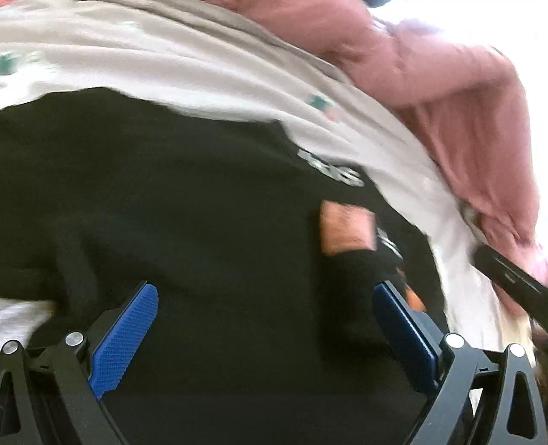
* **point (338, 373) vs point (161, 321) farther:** point (338, 373)
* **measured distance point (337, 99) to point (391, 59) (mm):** 156
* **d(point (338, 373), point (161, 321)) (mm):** 115
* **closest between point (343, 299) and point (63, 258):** point (63, 258)
